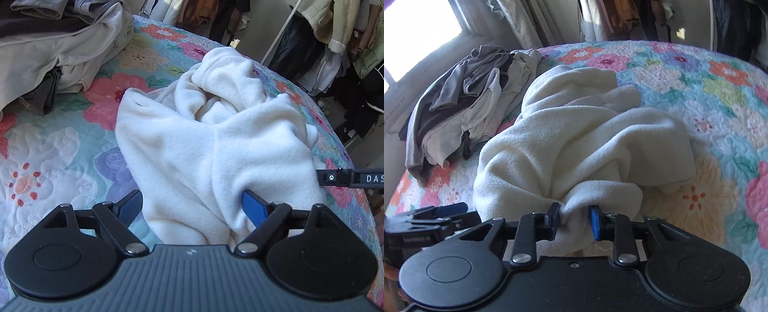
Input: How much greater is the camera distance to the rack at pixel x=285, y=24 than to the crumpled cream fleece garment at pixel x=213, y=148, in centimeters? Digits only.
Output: 76.0
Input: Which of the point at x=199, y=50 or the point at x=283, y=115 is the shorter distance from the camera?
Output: point at x=283, y=115
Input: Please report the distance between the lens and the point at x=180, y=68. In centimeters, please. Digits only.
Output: 45.0
